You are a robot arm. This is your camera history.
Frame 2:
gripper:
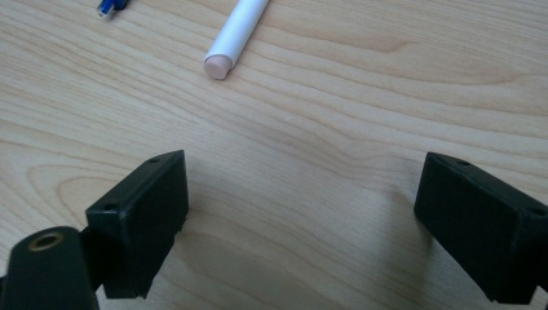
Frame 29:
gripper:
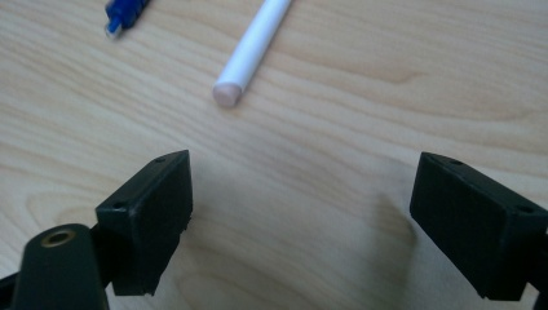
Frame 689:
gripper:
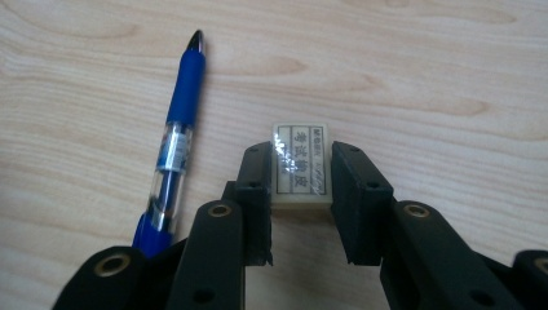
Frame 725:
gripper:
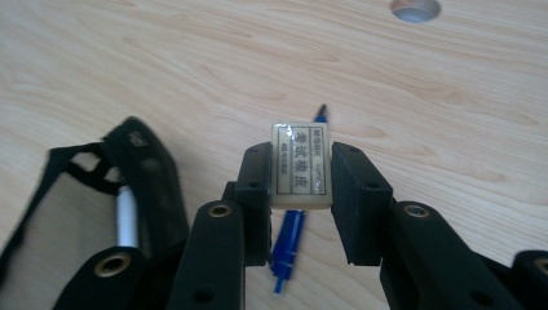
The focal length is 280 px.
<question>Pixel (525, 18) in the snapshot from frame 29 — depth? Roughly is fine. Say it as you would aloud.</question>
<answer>sixteen centimetres</answer>
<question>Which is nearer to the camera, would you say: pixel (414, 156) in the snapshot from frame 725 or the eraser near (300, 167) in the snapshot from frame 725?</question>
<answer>the eraser near (300, 167) in the snapshot from frame 725</answer>
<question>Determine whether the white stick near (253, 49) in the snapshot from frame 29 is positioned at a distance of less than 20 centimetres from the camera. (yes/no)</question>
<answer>yes</answer>
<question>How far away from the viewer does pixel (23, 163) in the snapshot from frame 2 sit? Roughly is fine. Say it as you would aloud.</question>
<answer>eleven centimetres</answer>
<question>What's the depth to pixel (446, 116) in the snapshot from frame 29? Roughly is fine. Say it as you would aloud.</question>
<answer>thirteen centimetres</answer>
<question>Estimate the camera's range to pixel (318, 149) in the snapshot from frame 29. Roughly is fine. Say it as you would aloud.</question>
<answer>twelve centimetres</answer>
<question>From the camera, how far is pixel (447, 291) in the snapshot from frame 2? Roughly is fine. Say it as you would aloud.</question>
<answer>nine centimetres</answer>
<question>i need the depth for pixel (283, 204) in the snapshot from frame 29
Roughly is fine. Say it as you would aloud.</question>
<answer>eleven centimetres</answer>
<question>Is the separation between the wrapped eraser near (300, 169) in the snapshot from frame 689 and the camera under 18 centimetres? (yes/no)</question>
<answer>yes</answer>
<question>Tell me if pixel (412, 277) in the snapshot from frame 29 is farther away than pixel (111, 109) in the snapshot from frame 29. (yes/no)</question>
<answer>no</answer>
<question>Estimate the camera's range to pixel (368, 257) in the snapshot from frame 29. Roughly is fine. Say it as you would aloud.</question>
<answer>ten centimetres</answer>
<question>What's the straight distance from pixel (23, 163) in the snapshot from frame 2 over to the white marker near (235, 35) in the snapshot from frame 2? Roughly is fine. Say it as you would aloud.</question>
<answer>ten centimetres</answer>
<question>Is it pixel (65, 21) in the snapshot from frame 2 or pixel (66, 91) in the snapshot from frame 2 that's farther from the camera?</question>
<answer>pixel (65, 21) in the snapshot from frame 2</answer>
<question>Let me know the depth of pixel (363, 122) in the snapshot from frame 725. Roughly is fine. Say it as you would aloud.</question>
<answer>twenty-three centimetres</answer>
